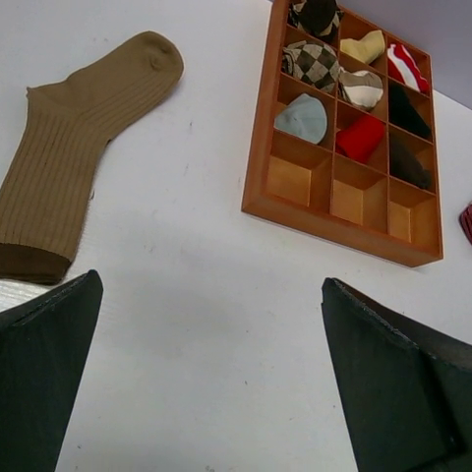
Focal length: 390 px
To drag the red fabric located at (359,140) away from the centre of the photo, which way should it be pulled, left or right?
right

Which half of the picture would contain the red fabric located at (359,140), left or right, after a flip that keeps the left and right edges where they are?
right

